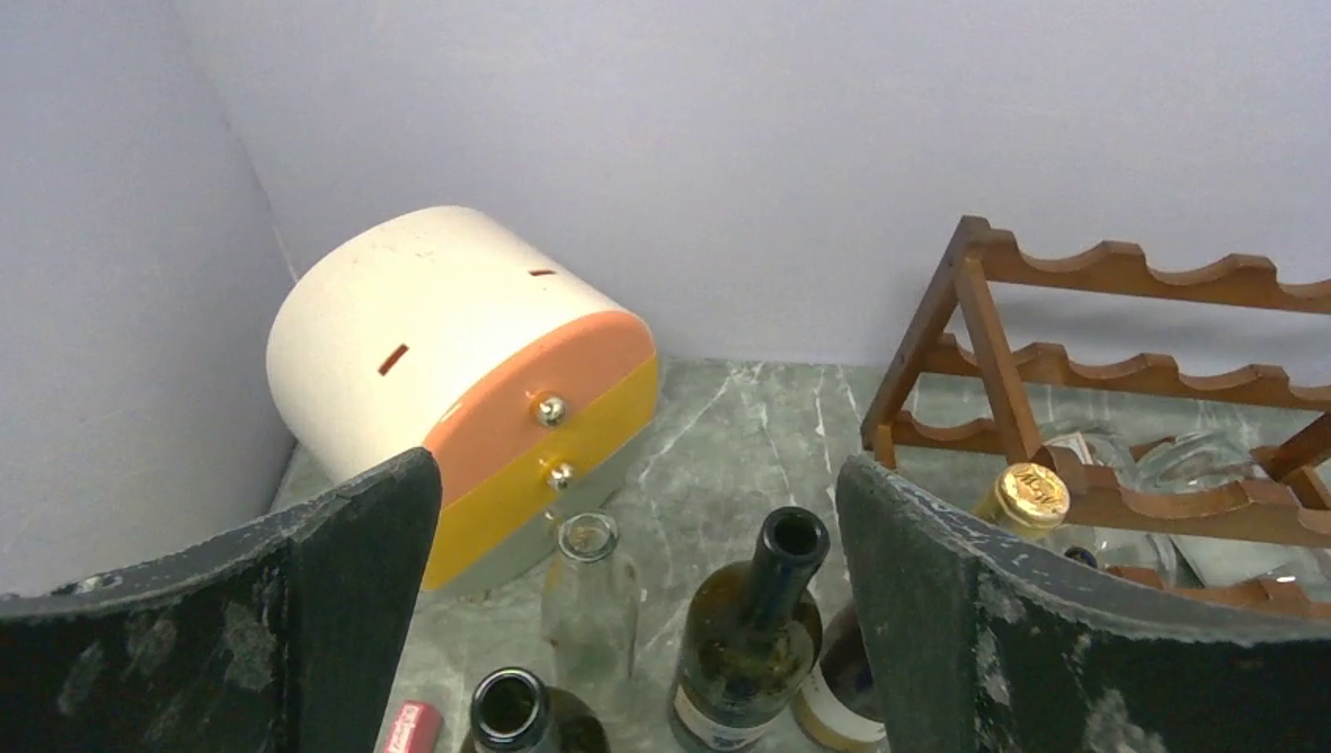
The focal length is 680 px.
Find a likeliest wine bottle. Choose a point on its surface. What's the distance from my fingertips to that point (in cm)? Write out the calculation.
Where the fingertips would meet: at (635, 460), depth ~ 14.9 cm
Likeliest wine bottle: at (751, 643), depth ~ 34.3 cm
Ahead = object depth - fingertip depth = 34.3 - 14.9 = 19.4 cm
Right of the fingertips ~ 5.0 cm
Down from the fingertips ~ 11.6 cm
Total distance = sqrt(ahead**2 + right**2 + down**2) = sqrt(19.4**2 + 5.0**2 + 11.6**2) = 23.1 cm
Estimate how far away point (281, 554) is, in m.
0.088
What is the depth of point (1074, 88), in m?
0.522
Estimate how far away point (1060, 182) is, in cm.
58.3
